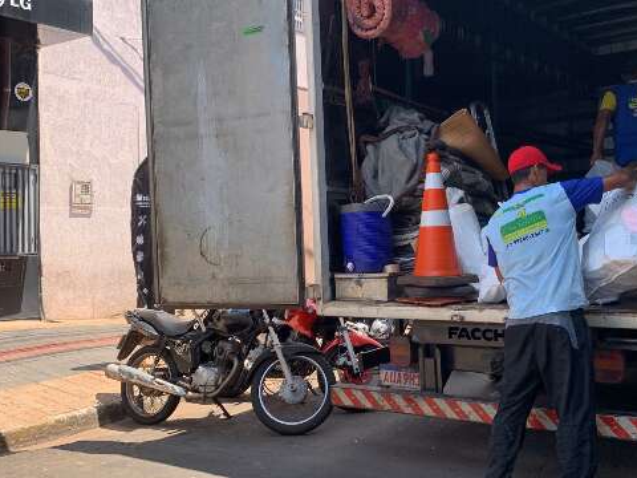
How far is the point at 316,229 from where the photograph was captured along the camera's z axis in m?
5.05

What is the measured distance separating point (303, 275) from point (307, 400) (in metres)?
1.21

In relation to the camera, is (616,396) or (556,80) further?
(556,80)

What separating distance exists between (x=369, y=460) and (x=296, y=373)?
0.93 m

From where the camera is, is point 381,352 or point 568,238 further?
point 381,352

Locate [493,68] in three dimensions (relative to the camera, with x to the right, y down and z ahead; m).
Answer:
(1.66, -1.63, 7.65)

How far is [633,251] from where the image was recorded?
408 centimetres

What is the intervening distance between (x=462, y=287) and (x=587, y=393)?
42.4 inches

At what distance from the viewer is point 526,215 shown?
417cm

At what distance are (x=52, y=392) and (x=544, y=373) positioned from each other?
14.8ft

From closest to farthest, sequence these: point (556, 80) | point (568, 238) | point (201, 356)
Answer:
point (568, 238) < point (201, 356) < point (556, 80)

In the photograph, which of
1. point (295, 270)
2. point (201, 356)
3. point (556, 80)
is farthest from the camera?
point (556, 80)

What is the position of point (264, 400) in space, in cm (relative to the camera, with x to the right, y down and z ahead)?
(-38, 115, 579)

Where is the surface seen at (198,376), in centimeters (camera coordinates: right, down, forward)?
(-88, 101, 600)

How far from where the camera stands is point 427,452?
17.6 ft

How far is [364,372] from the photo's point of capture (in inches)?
218

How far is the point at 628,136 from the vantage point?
6976 mm

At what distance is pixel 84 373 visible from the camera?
7.63 meters

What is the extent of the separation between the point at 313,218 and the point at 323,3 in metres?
1.49

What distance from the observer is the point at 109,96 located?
39.9 feet

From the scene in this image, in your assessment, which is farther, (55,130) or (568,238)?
(55,130)

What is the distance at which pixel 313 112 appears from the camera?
5.06 m

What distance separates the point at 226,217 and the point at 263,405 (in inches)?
55.9
